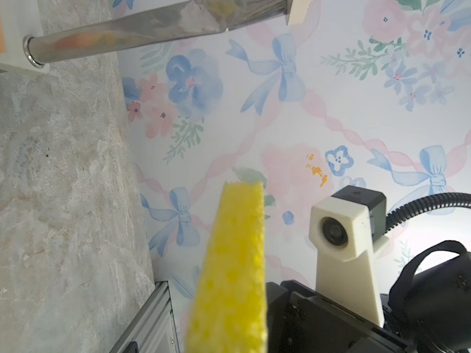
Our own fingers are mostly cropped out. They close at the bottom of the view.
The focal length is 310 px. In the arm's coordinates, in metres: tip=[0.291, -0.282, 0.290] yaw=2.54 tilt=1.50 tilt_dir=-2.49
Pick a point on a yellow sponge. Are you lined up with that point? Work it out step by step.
Yellow sponge: at (215, 330)
Going straight down, the gripper lands: left of the image
Offset right in the image ~ -0.036 m, after correcting for the viewing angle (in raw pixels, the point is right of the landing spot)
Offset up in the image ~ -0.008 m
Image right, in the arm's axes = (cos(yaw), sin(yaw)) = (cos(2.54), sin(2.54)) = (-0.824, 0.566)
Image up, in the arm's axes = (-sin(yaw), cos(yaw)) = (-0.566, -0.824)
Move = offset right * image right + offset up * image up = -0.036 * (-0.824, 0.566) + (-0.008) * (-0.566, -0.824) = (0.034, -0.014) m
Target = tip + move = (0.291, -0.282) + (0.034, -0.014) = (0.325, -0.296) m
Length of the move = sqrt(0.034**2 + (-0.014)**2) = 0.037 m
Lined up (within 0.02 m)? 0.037 >= 0.02, so no
